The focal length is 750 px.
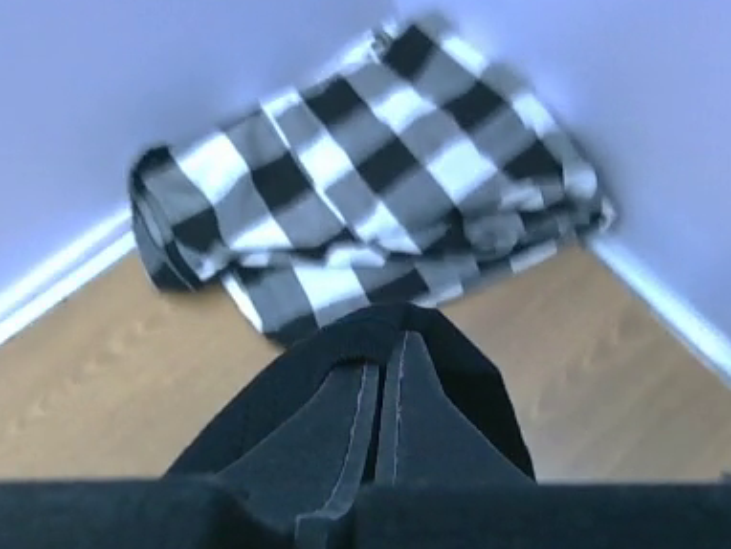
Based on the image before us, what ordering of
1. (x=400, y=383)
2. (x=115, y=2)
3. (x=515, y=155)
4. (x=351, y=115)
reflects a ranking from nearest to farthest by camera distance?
(x=400, y=383) → (x=115, y=2) → (x=515, y=155) → (x=351, y=115)

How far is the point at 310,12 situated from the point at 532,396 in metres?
0.34

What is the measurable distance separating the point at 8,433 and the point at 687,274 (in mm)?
502

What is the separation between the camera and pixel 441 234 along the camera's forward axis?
0.53m

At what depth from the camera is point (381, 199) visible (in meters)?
0.54

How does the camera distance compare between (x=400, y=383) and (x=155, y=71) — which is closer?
(x=400, y=383)

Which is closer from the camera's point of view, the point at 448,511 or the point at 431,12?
the point at 448,511

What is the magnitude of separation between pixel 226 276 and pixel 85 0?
0.21 m

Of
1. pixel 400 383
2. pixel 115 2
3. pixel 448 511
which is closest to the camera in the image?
pixel 448 511

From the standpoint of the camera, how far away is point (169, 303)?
1.884 ft

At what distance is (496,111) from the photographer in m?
0.55

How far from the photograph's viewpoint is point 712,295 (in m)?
0.53

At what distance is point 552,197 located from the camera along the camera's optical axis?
51.6 cm

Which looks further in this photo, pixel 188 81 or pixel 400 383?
pixel 188 81

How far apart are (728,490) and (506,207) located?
500mm

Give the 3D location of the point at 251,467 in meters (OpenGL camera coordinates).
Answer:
(-0.012, -0.021, -0.084)

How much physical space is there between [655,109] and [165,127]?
357 millimetres

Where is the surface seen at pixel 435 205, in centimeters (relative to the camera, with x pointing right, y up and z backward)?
(5.0, 4.9, -52.9)

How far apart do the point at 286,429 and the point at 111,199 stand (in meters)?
0.54

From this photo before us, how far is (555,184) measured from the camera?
0.51 m

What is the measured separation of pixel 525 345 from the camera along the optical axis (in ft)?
1.72

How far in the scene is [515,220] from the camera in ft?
1.73

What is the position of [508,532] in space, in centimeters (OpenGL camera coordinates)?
(0.6, -1.1, -3.3)
